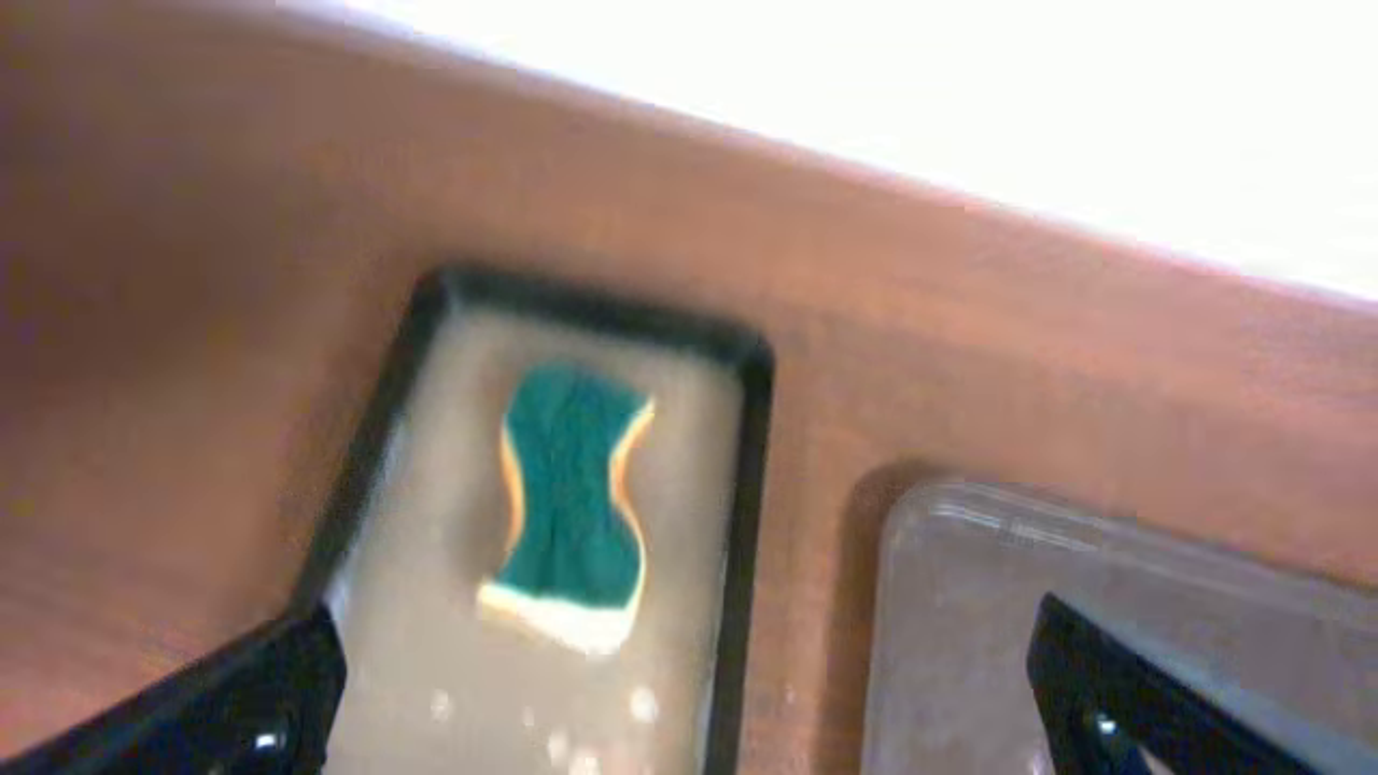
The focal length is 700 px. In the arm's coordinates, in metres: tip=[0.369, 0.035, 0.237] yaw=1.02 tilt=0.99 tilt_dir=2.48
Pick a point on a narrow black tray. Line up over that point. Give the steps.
Narrow black tray: at (743, 517)
Spot straight below the gripper: (588, 739)
Error right in the image ≈ 0.069 m
Error up in the image ≈ 0.102 m
Image right, in the arm's axes = (cos(yaw), sin(yaw)) = (cos(1.02), sin(1.02)) = (0.523, 0.852)
Image up, in the arm's axes = (-sin(yaw), cos(yaw)) = (-0.852, 0.523)
Move = error right · image right + error up · image up = 0.069 · (0.523, 0.852) + 0.102 · (-0.852, 0.523) = (-0.051, 0.112) m
New position = tip + move = (0.369, 0.035) + (-0.051, 0.112) = (0.318, 0.147) m
Length of the move = √((-0.051)² + 0.112²) = 0.123 m
Lined up before the move (within 0.02 m)? 0.123 ≥ 0.02, so no
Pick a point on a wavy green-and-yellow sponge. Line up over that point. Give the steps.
Wavy green-and-yellow sponge: at (571, 506)
Spot straight below the gripper: (588, 739)
Error right in the image ≈ -0.017 m
Error up in the image ≈ 0.095 m
Image right, in the arm's axes = (cos(yaw), sin(yaw)) = (cos(1.02), sin(1.02)) = (0.523, 0.852)
Image up, in the arm's axes = (-sin(yaw), cos(yaw)) = (-0.852, 0.523)
Move = error right · image right + error up · image up = -0.017 · (0.523, 0.852) + 0.095 · (-0.852, 0.523) = (-0.090, 0.035) m
New position = tip + move = (0.369, 0.035) + (-0.090, 0.035) = (0.279, 0.070) m
Length of the move = √((-0.090)² + 0.035²) = 0.097 m
Lined up before the move (within 0.02 m)? 0.097 ≥ 0.02, so no
